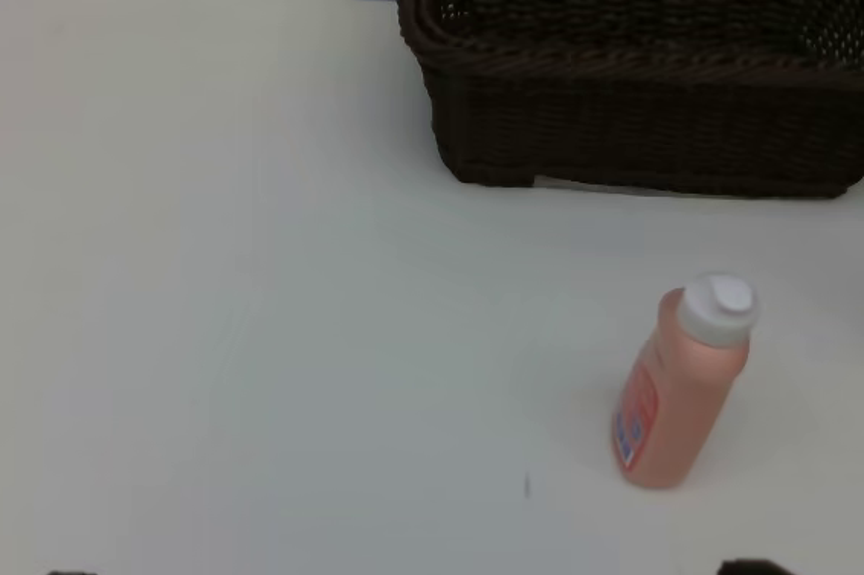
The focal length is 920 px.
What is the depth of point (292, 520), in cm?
40.0
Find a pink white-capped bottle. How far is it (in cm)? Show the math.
Position in the image: (681, 386)
Edge pixels: (636, 359), (726, 398)
Apparent size = sqrt((726 - 636)**2 + (398 - 359)**2) = 98 px
Physical size ~ 3.8 cm
Distance from the camera = focal length * physical size / apparent size = 920 * 3.8 / 98 = 35.7 cm
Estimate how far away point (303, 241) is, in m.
0.504
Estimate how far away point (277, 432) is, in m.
0.428
